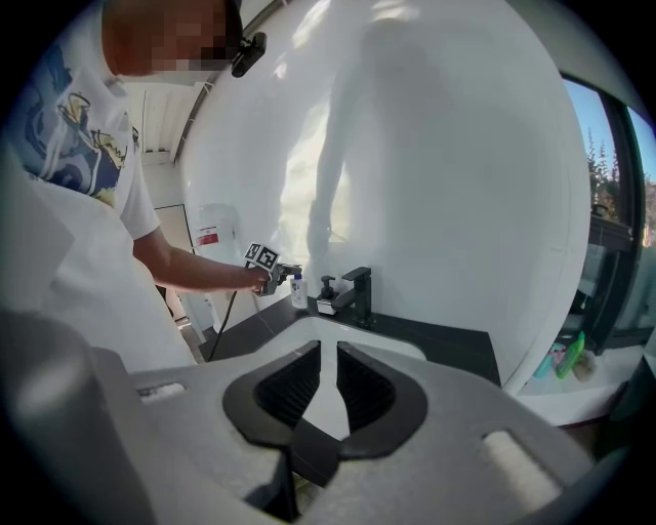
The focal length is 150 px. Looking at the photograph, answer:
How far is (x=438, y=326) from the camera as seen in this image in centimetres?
40.5

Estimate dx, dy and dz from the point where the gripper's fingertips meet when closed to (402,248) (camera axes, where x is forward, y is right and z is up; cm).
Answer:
(32.1, 21.7, 9.5)

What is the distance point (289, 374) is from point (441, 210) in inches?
17.87

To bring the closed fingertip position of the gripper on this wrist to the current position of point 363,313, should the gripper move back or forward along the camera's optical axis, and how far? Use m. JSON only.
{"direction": "forward", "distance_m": 0.373}

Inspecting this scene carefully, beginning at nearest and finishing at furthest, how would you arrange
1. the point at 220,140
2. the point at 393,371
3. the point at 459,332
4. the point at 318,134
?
1. the point at 393,371
2. the point at 459,332
3. the point at 318,134
4. the point at 220,140

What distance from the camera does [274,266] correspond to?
1.511 feet

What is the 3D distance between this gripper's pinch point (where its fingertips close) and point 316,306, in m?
0.538

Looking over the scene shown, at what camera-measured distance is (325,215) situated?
1.781ft

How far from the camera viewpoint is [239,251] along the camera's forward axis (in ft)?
3.232

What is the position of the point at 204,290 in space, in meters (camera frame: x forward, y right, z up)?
(0.330, -0.322, -0.071)

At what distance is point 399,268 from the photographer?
1.468ft

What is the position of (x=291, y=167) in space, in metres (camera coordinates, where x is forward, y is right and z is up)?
(0.564, -0.157, 0.388)

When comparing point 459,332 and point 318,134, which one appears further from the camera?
point 318,134

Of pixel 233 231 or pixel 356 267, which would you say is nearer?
pixel 356 267

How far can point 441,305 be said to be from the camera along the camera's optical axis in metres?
0.397

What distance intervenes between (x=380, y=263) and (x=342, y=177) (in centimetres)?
30.1

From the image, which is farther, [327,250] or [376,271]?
[327,250]

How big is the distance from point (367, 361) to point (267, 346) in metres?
0.467

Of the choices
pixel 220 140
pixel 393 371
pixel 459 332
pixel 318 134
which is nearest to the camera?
pixel 393 371

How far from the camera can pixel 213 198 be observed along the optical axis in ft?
3.598

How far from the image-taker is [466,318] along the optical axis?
1.170 feet

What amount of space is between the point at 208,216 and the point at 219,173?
1.394ft

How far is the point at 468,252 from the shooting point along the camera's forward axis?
32.5 centimetres

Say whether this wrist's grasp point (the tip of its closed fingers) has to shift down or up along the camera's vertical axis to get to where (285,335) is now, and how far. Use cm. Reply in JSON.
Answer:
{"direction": "down", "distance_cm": 19.5}

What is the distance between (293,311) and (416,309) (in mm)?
454

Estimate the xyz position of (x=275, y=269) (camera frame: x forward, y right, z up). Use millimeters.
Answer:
(470, -173, -20)

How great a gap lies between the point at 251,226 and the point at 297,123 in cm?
58.6
